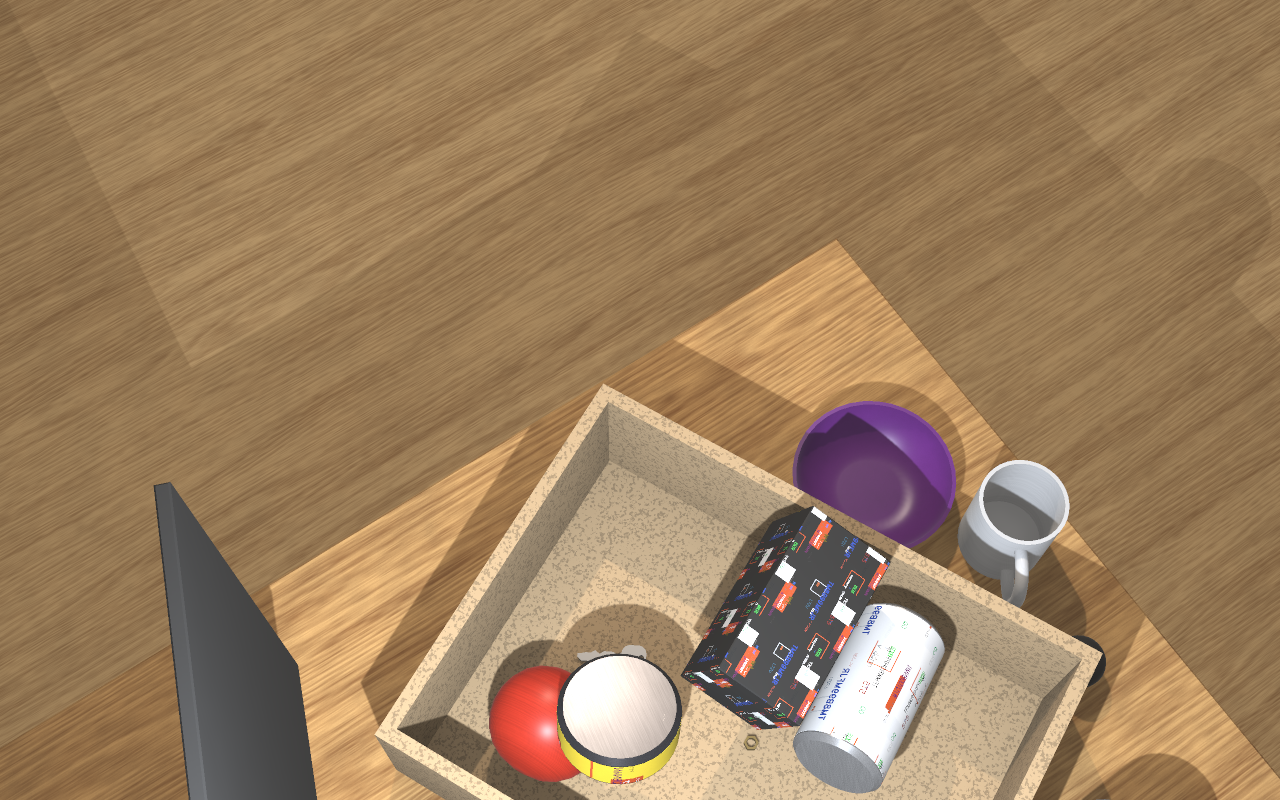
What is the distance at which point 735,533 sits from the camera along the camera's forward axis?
1297 millimetres

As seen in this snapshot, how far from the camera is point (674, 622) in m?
1.268

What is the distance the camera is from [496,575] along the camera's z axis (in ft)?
3.808

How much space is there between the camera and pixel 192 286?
239.2 centimetres

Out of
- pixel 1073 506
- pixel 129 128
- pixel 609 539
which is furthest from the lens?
pixel 129 128

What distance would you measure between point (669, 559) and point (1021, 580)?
26.7cm

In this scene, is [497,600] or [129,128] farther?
[129,128]

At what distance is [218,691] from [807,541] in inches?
17.63

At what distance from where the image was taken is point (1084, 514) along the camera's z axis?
2.268 metres

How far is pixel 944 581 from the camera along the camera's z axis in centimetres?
116.1

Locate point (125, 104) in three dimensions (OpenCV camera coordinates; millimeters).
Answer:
(-780, -448, 2515)

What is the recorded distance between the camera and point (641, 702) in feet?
3.691

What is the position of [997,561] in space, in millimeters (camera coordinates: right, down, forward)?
(270, 122, 1253)

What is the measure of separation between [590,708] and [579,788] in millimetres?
123

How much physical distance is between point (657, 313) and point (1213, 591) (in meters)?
0.851

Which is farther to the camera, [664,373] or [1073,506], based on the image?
[1073,506]

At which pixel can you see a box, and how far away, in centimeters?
(786, 620), 110.1 centimeters

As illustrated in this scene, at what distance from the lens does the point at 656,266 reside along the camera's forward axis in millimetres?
2414
